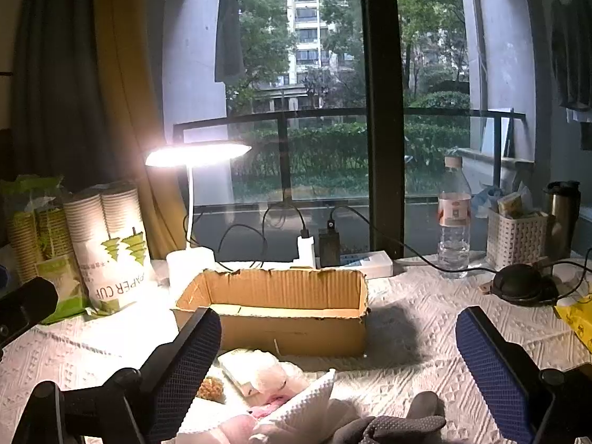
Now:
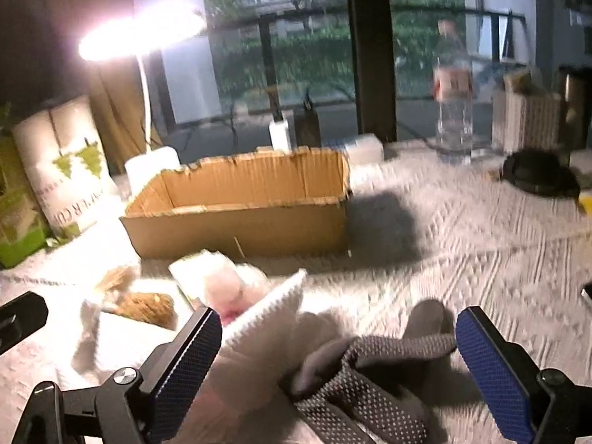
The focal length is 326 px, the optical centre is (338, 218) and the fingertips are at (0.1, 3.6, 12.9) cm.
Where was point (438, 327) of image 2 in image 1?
[432, 411]
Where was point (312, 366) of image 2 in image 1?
[341, 437]
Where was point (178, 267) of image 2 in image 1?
[227, 358]
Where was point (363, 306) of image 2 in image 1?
[376, 396]
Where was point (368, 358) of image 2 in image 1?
[382, 431]
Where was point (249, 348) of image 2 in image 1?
[296, 423]
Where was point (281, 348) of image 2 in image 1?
[318, 424]
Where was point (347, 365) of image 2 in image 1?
[367, 436]
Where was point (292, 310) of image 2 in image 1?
[326, 398]
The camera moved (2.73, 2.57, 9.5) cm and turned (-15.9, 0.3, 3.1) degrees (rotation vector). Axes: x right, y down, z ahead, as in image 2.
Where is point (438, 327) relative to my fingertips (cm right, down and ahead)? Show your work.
Same point in image 1: (432, 411)
Lens distortion: too large to triangulate
Depth ~ 22.9 cm
Right of the camera ~ 7.6 cm
Down from the camera ~ 8.3 cm
From the fingertips = (right, down, depth) - fingertips = (7.6, 8.3, 22.9) - (0.1, 3.6, 12.9) = (7.5, 4.7, 10.0) cm
Between the fingers? no
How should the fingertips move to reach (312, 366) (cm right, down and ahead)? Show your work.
Same point in image 1: (341, 437)
Lens distortion: too large to triangulate
Depth ~ 19.9 cm
Right of the camera ~ -1.7 cm
Down from the camera ~ 9.8 cm
From the fingertips = (right, down, depth) - fingertips = (-1.7, 9.8, 19.9) - (0.1, 3.6, 12.9) = (-1.8, 6.2, 7.0) cm
Between the fingers? no
